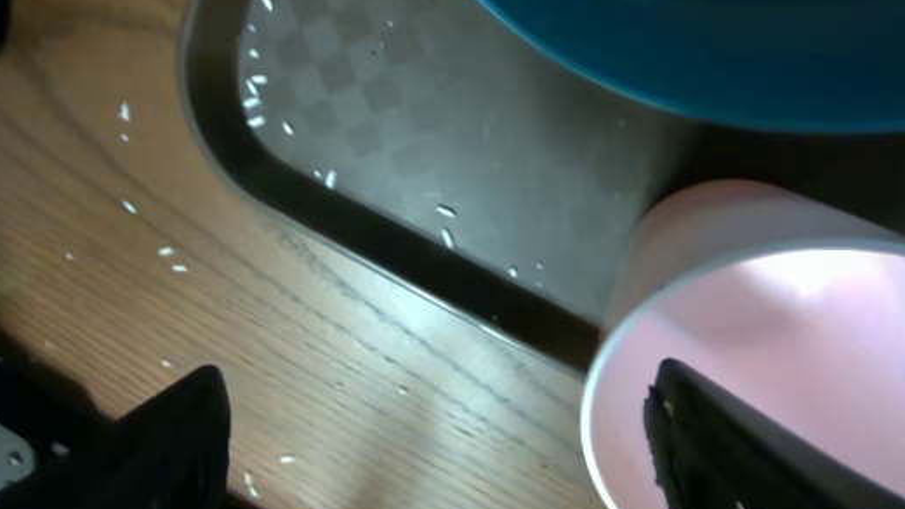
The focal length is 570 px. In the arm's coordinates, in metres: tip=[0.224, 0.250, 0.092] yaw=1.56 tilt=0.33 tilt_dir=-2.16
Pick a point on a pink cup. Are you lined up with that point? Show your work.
Pink cup: pixel (782, 304)
Going straight down, the gripper lands at: (514, 238)
Gap right in the image ~ 0.081 m
Gap up in the image ~ -0.013 m
Image right, in the arm's axes = (cos(yaw), sin(yaw)) = (cos(1.56), sin(1.56)) = (0.011, 1.000)
Image up, in the arm's axes = (-sin(yaw), cos(yaw)) = (-1.000, 0.011)
Move = gap right * image right + gap up * image up = 0.081 * (0.011, 1.000) + (-0.013) * (-1.000, 0.011) = (0.014, 0.081) m
New position = tip + move = (0.224, 0.250) + (0.014, 0.081) = (0.238, 0.331) m
Distance to move = sqrt(0.014**2 + 0.081**2) = 0.082 m
Lined up (within 0.02 m)? 0.082 >= 0.02, so no
